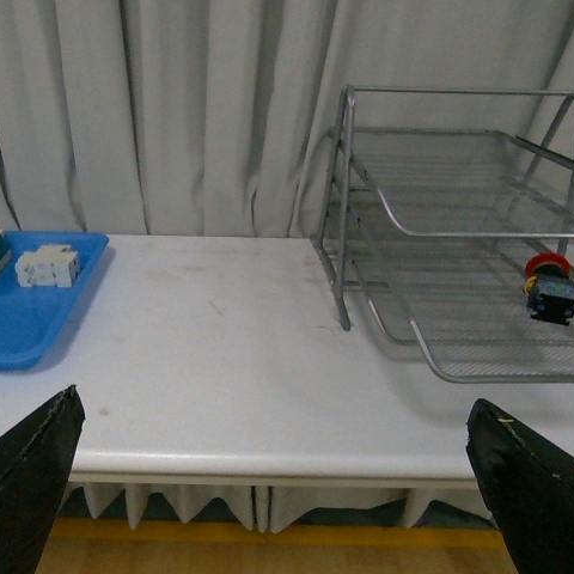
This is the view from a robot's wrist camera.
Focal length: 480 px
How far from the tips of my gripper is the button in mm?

438 mm

